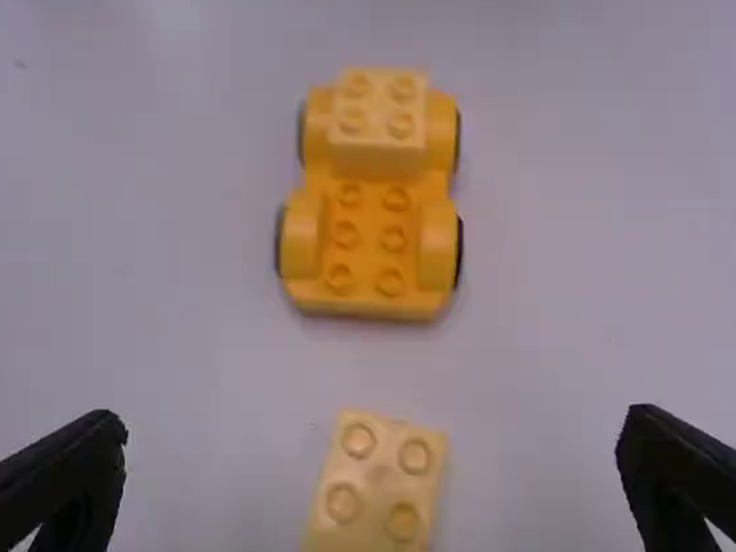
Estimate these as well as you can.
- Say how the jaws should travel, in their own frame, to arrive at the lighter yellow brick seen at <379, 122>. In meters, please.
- right by 0.002 meters, up by 0.034 meters, forward by 0.108 meters
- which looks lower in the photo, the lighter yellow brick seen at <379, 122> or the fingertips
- the fingertips
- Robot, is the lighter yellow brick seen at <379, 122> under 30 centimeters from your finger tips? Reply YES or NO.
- YES
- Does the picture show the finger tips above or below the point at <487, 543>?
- above
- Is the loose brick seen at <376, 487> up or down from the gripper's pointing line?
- down
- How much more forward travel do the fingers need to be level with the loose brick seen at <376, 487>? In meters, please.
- 0.028 meters
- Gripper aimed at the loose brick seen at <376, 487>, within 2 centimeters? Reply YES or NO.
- NO
